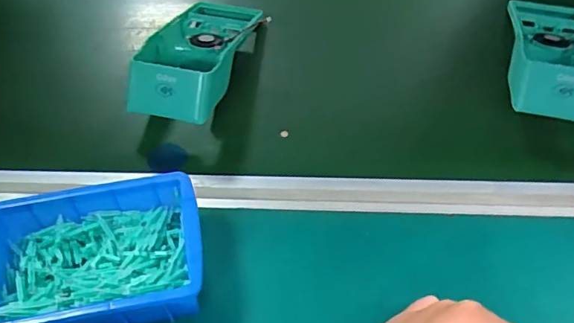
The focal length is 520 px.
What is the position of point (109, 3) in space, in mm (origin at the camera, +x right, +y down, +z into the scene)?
(-226, -201, 663)

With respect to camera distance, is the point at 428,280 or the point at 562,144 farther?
the point at 562,144

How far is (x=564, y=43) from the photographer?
51.9 centimetres

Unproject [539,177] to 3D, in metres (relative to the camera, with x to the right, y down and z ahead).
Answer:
(0.220, 0.014, 0.453)

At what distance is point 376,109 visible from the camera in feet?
1.628

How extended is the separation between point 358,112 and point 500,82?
142 mm

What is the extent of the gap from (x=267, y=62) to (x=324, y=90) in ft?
0.235

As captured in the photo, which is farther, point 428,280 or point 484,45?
point 484,45

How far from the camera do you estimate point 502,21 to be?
566 mm

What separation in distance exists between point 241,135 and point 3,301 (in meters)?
0.231

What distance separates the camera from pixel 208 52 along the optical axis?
517 mm

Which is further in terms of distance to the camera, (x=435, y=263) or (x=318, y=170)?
(x=318, y=170)

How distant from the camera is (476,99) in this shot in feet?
1.624

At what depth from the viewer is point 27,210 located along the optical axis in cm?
37.3

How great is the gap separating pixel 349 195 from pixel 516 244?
0.442ft

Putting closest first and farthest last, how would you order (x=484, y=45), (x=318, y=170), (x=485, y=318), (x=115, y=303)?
1. (x=485, y=318)
2. (x=115, y=303)
3. (x=318, y=170)
4. (x=484, y=45)

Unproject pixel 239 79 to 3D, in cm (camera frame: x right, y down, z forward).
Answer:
(-4.8, -8.2, 52.2)

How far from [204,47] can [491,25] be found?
12.19 inches

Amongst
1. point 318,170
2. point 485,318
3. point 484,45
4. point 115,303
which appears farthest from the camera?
point 484,45

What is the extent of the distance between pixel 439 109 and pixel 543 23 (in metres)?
0.164

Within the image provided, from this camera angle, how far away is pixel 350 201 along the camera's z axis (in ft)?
1.368

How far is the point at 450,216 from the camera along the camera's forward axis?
0.415 meters

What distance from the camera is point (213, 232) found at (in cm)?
40.6
